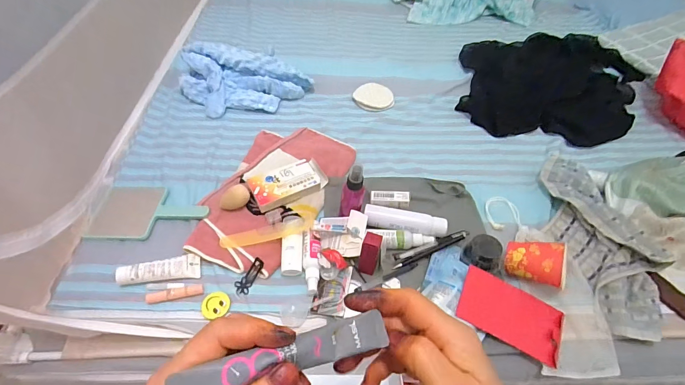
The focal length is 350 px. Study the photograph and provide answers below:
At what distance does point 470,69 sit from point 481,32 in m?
0.25

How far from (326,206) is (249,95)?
37.4cm

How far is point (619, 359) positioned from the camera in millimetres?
526

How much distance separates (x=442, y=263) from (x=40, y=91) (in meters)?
0.72

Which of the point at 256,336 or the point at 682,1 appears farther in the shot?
the point at 682,1

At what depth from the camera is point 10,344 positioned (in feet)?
1.70

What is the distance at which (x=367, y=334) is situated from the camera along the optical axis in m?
0.24

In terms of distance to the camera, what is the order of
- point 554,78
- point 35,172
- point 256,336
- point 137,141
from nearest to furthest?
point 256,336, point 35,172, point 137,141, point 554,78

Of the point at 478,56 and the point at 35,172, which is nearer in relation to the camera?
the point at 35,172

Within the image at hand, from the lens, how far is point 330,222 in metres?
0.66

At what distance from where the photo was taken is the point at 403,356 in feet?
0.75

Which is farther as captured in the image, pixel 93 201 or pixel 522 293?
pixel 93 201

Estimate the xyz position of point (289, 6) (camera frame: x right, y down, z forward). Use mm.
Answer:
(-196, -685, 1301)

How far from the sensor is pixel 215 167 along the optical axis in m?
0.75

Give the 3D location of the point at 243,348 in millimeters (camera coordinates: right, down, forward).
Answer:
(-57, 90, 203)

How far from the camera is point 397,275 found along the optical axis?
23.38 inches

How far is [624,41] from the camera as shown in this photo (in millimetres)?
1109

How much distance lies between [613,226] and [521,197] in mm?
157

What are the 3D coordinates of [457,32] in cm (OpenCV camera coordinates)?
(38.6, -53.9, 119.0)

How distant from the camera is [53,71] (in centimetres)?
60.7

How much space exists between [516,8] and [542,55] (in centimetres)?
35.1

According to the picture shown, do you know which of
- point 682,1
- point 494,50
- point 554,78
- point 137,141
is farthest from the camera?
point 682,1

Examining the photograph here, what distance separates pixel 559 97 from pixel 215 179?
0.83 metres
